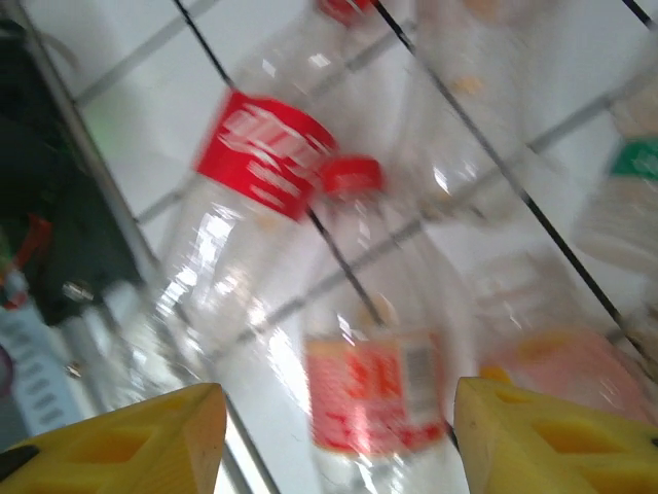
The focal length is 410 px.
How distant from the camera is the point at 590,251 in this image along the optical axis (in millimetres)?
188

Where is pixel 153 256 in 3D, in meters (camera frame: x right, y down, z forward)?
(-0.110, 0.003, 0.254)

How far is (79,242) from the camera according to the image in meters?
0.257

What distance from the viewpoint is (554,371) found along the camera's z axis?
5.94 inches

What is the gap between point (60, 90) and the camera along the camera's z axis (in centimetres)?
28.3

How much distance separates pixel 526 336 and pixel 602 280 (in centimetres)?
6.4

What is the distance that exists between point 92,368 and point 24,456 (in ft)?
0.731

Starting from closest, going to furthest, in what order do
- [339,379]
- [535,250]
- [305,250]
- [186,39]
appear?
1. [339,379]
2. [535,250]
3. [305,250]
4. [186,39]

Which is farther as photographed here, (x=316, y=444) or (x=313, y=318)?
(x=313, y=318)

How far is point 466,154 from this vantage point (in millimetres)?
220

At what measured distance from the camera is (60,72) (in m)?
0.285

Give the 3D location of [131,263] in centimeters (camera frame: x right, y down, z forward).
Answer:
(-12.3, 0.8, 25.2)

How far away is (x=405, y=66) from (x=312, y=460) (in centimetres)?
22.7

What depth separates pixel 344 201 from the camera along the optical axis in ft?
0.658

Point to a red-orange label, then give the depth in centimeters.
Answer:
(380, 401), 15.9 centimeters

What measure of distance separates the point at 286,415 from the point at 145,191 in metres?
0.164

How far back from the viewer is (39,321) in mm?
267

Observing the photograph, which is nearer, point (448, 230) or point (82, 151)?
point (448, 230)
